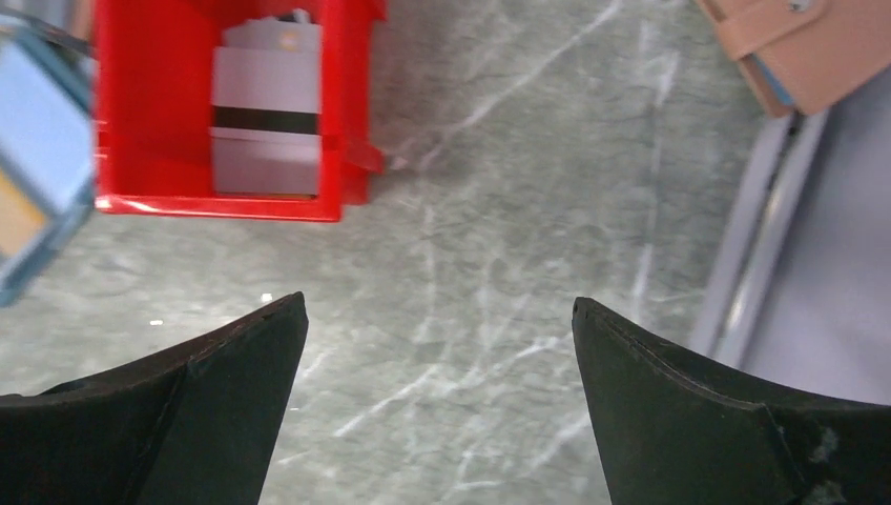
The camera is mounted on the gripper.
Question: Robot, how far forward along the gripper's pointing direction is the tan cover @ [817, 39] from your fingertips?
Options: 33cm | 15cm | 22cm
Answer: 15cm

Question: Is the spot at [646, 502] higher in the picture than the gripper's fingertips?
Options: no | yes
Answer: no

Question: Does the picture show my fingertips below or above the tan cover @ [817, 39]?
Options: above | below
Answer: below

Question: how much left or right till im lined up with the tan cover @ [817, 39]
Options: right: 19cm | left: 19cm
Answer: right: 19cm

